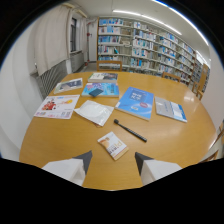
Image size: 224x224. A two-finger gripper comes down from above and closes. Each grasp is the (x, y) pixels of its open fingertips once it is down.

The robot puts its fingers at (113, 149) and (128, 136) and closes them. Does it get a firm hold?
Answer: No

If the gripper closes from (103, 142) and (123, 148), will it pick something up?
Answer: No

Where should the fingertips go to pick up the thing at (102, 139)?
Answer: [[104, 152], [121, 139]]

